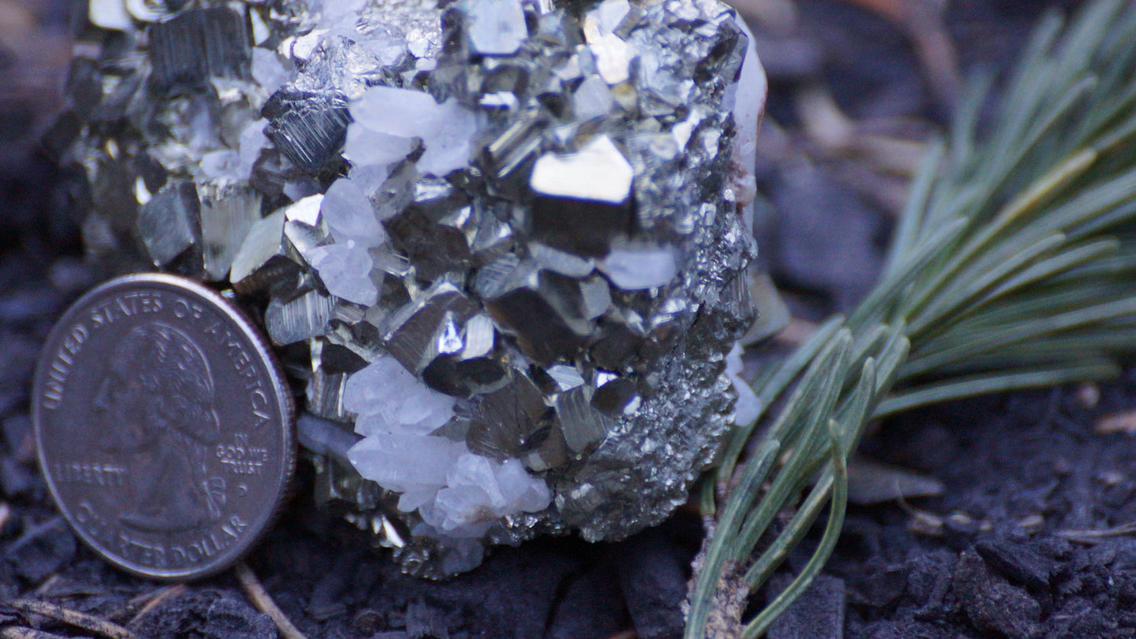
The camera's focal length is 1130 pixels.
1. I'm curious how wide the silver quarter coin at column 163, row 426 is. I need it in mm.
24 millimeters.
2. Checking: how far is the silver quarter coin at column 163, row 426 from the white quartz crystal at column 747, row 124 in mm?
51 millimeters.
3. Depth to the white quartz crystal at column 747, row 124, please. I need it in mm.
85 millimeters.
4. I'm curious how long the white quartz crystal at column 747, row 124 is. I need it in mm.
16 millimeters.
